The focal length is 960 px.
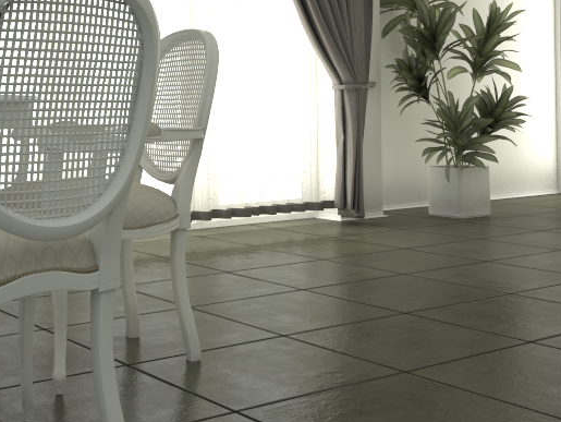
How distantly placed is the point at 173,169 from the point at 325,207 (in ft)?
11.7

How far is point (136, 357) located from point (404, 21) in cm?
478

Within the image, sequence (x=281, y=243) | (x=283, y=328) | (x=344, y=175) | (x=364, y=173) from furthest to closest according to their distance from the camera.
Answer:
(x=364, y=173), (x=344, y=175), (x=281, y=243), (x=283, y=328)

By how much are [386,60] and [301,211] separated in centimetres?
163

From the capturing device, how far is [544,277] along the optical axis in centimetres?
452

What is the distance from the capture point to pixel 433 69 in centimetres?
718

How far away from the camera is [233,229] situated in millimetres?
6350

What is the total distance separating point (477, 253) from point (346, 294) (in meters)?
1.37

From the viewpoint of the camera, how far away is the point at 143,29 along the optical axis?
191 cm

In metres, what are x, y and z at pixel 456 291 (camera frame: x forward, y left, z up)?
(4.19, -0.75, -0.34)

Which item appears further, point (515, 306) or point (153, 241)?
point (153, 241)

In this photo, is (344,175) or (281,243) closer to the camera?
(281,243)

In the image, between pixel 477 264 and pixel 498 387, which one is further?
pixel 477 264

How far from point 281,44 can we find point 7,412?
4.16m

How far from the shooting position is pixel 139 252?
17.6 feet

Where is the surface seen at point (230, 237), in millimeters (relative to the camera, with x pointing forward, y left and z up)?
(5978, 310, -156)

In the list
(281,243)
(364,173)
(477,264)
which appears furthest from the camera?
(364,173)

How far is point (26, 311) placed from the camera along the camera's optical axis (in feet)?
7.96

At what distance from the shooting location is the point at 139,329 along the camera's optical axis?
3.51 meters

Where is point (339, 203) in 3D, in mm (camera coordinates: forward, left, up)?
(6468, -391, 55)

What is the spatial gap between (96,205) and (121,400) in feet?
3.01

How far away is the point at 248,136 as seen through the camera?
613 cm

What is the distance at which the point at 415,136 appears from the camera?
7630mm
